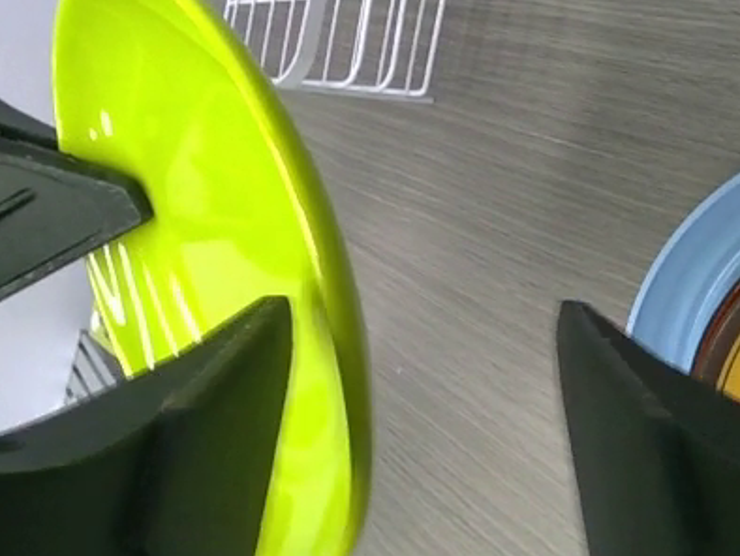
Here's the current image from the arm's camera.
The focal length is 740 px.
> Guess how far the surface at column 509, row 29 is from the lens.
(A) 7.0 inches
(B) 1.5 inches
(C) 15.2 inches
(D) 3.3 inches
C
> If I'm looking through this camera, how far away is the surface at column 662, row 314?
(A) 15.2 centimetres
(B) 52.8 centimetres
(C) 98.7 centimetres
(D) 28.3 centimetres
D
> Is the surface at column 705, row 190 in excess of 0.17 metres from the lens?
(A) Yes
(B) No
A
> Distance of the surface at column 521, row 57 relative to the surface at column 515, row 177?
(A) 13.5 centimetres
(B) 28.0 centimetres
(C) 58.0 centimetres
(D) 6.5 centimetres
D
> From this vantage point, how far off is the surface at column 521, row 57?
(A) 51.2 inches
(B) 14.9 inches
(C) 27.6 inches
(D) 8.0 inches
B
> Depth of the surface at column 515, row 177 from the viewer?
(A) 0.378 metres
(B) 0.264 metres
A
